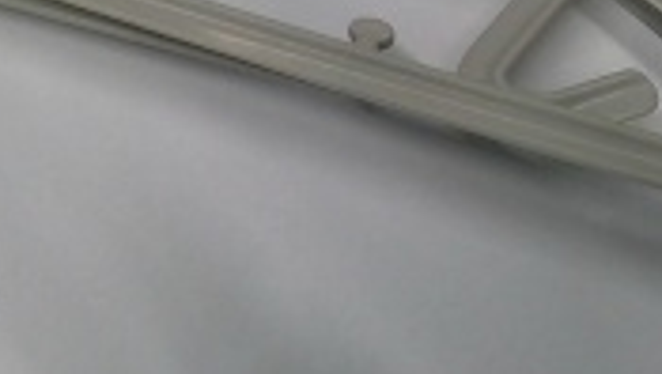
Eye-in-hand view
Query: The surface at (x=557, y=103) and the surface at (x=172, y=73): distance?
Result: Going straight from the surface at (x=557, y=103) to the surface at (x=172, y=73) covers 3.4 in.
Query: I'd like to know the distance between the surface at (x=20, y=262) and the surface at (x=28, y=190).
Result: The Euclidean distance from the surface at (x=20, y=262) to the surface at (x=28, y=190) measures 0.6 in.
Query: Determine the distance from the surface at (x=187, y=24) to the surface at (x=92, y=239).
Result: The straight-line distance between the surface at (x=187, y=24) and the surface at (x=92, y=239) is 2.0 in.
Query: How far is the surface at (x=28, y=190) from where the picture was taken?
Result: From the look of it, the surface at (x=28, y=190) is 6.9 in from the camera.
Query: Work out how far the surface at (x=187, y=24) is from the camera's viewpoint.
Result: The z-distance from the camera to the surface at (x=187, y=24) is 6.9 in.
